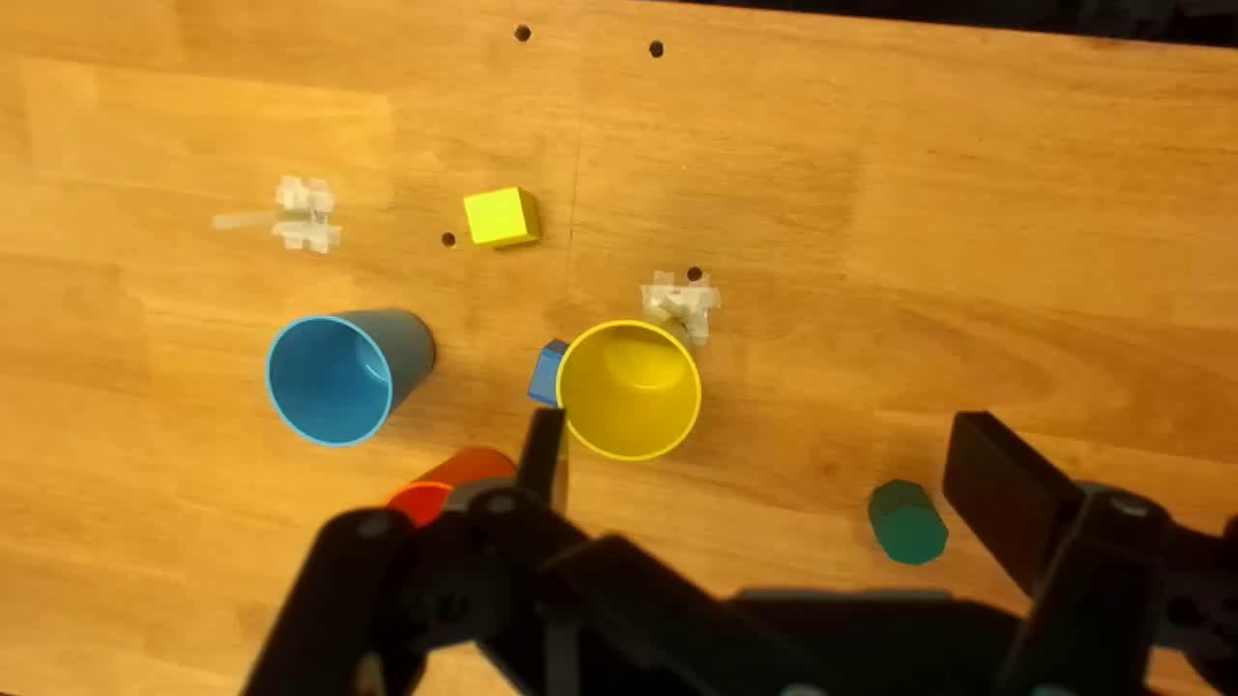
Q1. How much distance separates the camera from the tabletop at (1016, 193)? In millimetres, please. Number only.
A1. 395

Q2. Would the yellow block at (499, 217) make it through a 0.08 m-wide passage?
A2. Yes

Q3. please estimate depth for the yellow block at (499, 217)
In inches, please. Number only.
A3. 17

